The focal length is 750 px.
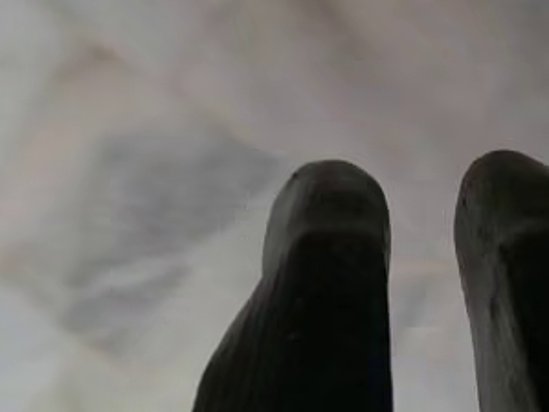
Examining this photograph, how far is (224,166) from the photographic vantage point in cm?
67.0

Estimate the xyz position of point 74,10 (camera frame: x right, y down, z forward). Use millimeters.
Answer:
(-198, -196, 762)

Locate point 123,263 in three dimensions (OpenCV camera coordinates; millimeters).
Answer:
(-136, 52, 715)

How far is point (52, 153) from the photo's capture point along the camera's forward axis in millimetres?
760

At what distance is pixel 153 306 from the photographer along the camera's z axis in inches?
27.38

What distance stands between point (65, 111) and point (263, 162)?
0.23 m

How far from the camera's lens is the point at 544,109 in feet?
1.90

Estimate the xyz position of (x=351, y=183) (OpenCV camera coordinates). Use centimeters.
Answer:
(0.9, -0.3, 9.0)

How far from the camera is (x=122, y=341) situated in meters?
0.71

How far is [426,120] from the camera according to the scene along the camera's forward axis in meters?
0.60

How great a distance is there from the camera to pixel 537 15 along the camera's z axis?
0.58m

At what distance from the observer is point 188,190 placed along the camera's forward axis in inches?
27.04

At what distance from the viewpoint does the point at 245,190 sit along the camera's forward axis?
0.66 metres
